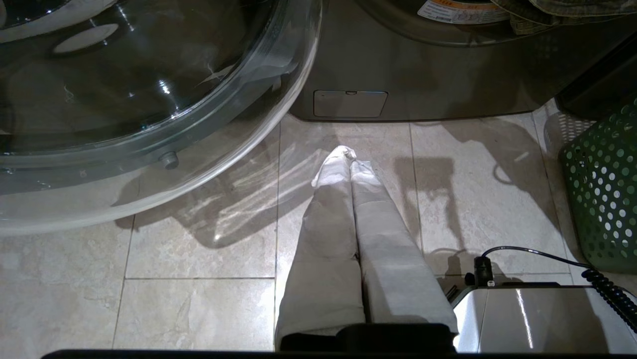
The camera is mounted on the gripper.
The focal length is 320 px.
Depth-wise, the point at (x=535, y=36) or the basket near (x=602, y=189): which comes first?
point at (x=535, y=36)
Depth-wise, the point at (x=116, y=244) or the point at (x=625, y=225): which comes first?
point at (x=625, y=225)
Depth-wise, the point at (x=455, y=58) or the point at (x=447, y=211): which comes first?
point at (x=455, y=58)
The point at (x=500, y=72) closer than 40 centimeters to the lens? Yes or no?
No.
